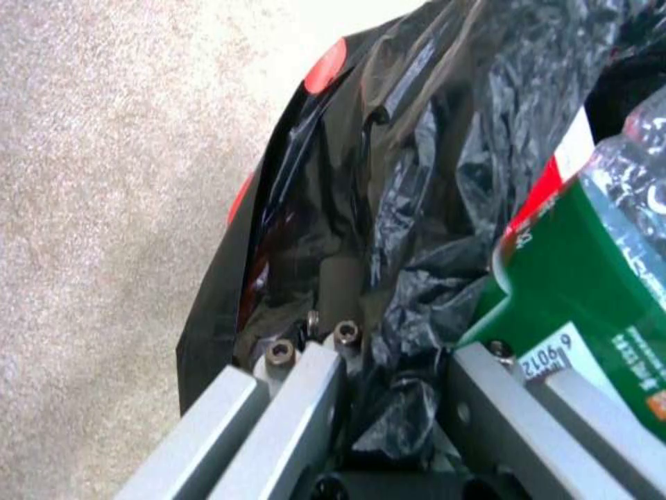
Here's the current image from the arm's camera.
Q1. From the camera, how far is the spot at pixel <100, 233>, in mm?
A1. 328 millimetres.

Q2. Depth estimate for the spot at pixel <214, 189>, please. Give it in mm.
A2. 409 millimetres.

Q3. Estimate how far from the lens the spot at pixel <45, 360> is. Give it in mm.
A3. 301 millimetres.

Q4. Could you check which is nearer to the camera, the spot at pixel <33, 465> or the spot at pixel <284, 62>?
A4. The spot at pixel <33, 465>.

